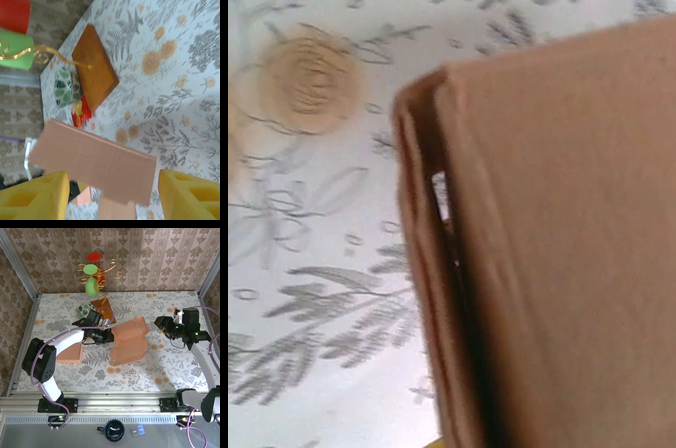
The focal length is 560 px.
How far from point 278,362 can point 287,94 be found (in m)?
0.076

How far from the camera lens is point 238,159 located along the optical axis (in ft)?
0.505

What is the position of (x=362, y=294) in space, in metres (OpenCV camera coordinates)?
(-0.028, 0.022, 0.178)

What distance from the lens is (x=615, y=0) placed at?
0.749ft

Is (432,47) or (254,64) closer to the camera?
(254,64)

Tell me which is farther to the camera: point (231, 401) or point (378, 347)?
point (378, 347)

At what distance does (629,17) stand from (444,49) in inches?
3.77

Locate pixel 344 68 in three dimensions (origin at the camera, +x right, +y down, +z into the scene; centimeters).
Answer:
(-3.1, -4.5, 16.8)

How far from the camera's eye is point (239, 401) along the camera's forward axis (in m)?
0.160

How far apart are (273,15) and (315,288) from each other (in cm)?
7.7

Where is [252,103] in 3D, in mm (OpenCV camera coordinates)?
(-53, -32, 154)

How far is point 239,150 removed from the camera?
0.505 feet

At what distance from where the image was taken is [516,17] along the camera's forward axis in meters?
0.201

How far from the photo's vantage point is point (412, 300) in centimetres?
18.8

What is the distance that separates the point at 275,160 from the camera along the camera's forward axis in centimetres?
15.9

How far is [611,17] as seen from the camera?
8.96 inches

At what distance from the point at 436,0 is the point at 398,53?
0.023 meters

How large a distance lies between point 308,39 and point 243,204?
4.9 cm

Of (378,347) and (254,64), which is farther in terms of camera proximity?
(378,347)

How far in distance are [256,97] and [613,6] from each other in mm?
151

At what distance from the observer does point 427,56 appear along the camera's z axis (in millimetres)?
183
